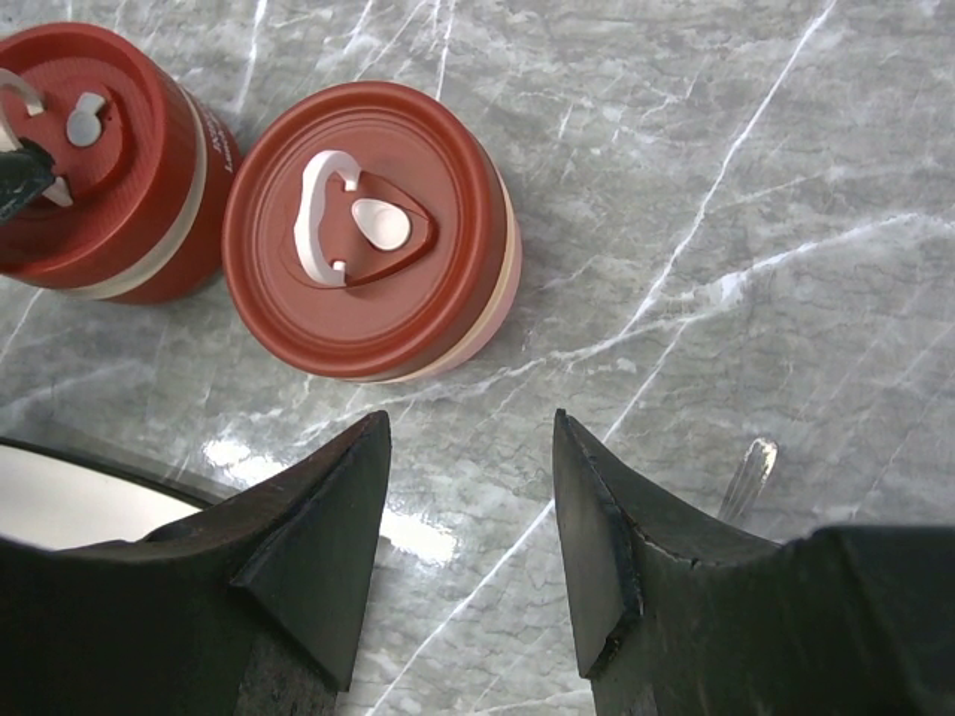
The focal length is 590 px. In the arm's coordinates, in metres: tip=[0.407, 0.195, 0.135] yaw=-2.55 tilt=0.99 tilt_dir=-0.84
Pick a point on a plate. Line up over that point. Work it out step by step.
Plate: pixel (67, 498)
Going straight down, the gripper lands at: (537, 420)
Offset right in the image ≈ -0.243 m
Offset up in the image ≈ -0.042 m
Image right, in the arm's axes = (cos(yaw), sin(yaw)) = (cos(-2.55), sin(-2.55)) = (-0.830, -0.558)
Image up, in the arm's axes = (-sin(yaw), cos(yaw)) = (0.558, -0.830)
Move = offset right * image right + offset up * image up = -0.243 * (-0.830, -0.558) + (-0.042) * (0.558, -0.830) = (0.178, 0.170) m
Goal = tip + move = (0.407, 0.195) + (0.178, 0.170) = (0.585, 0.365) m
Length of the move = sqrt(0.178^2 + 0.170^2) = 0.246 m
Lined up before the move (within 0.02 m)? 0.246 >= 0.02, so no
